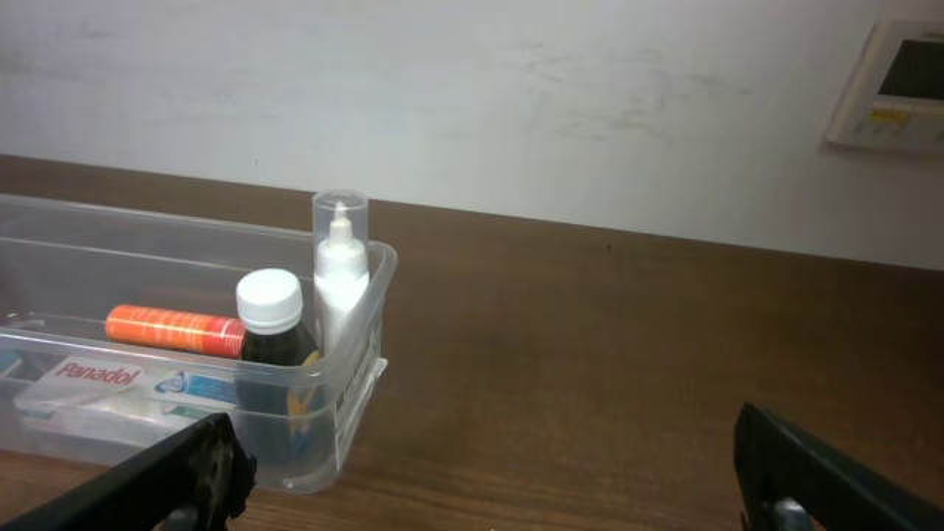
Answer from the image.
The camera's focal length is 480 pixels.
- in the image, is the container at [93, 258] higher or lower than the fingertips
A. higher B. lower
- A
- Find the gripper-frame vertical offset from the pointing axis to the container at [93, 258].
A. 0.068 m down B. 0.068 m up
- A
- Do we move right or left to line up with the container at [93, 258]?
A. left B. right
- A
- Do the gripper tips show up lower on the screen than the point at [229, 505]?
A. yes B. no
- B
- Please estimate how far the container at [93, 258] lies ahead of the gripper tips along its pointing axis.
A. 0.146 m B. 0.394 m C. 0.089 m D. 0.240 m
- D
